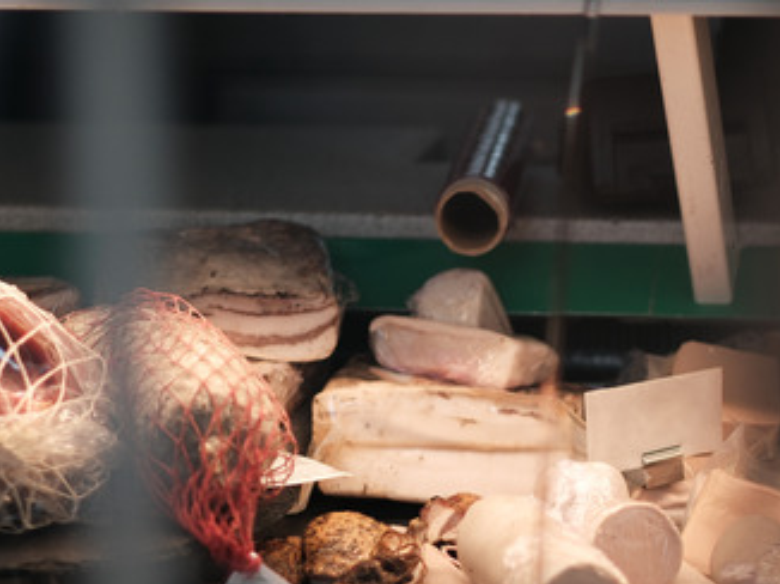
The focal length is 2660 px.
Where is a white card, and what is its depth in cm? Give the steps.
Position in the image: (654, 420)
Edges: (587, 434), (721, 403)
Apparent size = √((721 − 587)² + (434 − 403)²) = 138 px
True size ≈ 9.8 cm
Depth = focal length × true size / apparent size = 2660 × 9.8 / 138 = 188.9 cm
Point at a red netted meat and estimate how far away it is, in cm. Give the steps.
Position in the image: (195, 417)
Edges: (132, 295), (257, 563)
Apparent size = √((257 − 132)² + (563 − 295)²) = 296 px
True size ≈ 20.9 cm
Depth = focal length × true size / apparent size = 2660 × 20.9 / 296 = 187.8 cm
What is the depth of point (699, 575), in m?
1.790
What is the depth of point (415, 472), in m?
2.024
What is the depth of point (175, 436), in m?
1.870
